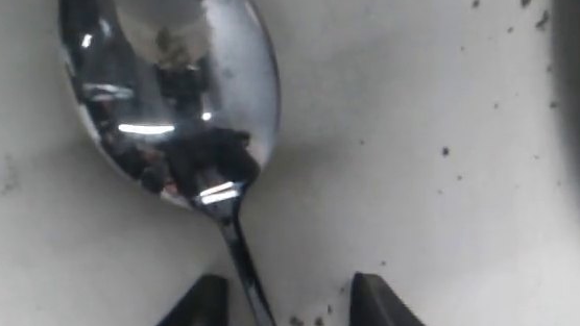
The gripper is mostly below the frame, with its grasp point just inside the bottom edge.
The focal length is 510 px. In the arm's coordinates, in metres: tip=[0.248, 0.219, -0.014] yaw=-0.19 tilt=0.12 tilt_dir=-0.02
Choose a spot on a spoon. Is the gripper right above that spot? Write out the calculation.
Spoon: pixel (167, 50)
Where the gripper would land: (290, 306)
Error right in the image: about -0.025 m
Error up in the image: about 0.059 m
Image right, in the arm's axes = (cos(yaw), sin(yaw)) = (cos(-0.19), sin(-0.19)) = (0.982, -0.189)
Image up, in the arm's axes = (-sin(yaw), cos(yaw)) = (0.189, 0.982)
Move = error right * image right + error up * image up = -0.025 * (0.982, -0.189) + 0.059 * (0.189, 0.982) = (-0.013, 0.063) m
Goal = tip + move = (0.248, 0.219) + (-0.013, 0.063) = (0.235, 0.282) m
Distance to move = sqrt((-0.013)^2 + 0.063^2) = 0.064 m
Lined up (within 0.02 m)? 0.064 >= 0.02, so no
